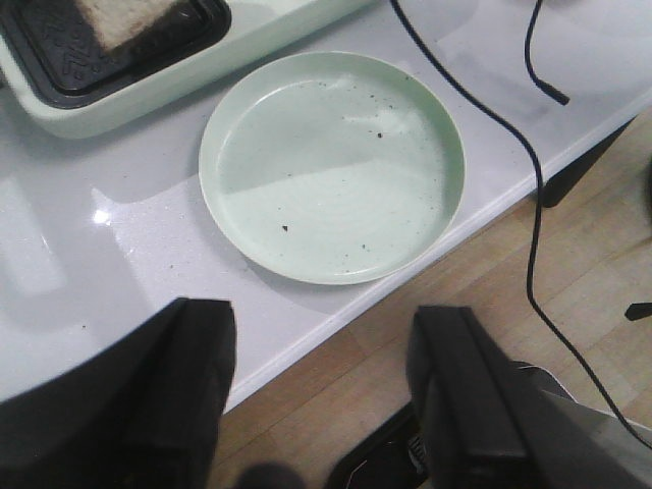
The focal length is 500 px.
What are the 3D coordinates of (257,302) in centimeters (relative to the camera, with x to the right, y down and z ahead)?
(-4.6, 5.3, 32.7)

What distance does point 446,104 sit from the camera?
1.293 ft

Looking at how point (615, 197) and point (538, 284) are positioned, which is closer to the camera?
point (538, 284)

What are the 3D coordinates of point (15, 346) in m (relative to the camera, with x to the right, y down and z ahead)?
(-0.192, 0.077, 0.311)

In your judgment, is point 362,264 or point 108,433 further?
point 362,264

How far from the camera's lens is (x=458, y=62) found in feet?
1.350

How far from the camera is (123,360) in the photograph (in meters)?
0.084

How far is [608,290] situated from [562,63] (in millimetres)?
860

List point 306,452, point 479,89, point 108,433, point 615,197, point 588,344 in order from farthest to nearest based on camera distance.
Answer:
point 615,197 > point 588,344 > point 306,452 > point 479,89 > point 108,433

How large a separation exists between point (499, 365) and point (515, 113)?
0.343m

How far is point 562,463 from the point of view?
0.069 meters

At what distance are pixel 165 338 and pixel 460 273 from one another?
107.7cm

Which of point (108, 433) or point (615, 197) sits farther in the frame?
point (615, 197)

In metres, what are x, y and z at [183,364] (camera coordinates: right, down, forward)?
(-0.026, 0.026, 0.091)

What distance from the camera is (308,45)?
41.0cm

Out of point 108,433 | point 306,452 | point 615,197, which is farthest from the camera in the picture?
point 615,197

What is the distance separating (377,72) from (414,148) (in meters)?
0.067

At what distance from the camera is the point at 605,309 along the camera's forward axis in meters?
1.092

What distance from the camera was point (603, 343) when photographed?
106.3cm

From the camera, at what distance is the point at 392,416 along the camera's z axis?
100.4 cm

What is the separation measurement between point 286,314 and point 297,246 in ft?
0.152

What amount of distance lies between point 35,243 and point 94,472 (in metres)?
0.316

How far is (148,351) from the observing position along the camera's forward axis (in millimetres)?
87
